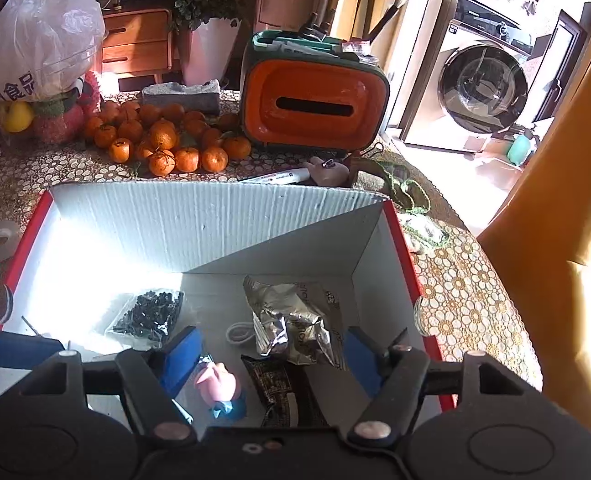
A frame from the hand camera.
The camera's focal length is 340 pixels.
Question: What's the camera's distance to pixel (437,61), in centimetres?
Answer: 124.0 cm

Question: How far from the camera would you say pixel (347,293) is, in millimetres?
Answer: 322 mm

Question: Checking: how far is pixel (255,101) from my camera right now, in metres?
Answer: 0.395 m

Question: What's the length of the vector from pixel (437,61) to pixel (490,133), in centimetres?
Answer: 59.1 cm

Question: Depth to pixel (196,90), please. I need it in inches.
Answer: 21.5 in

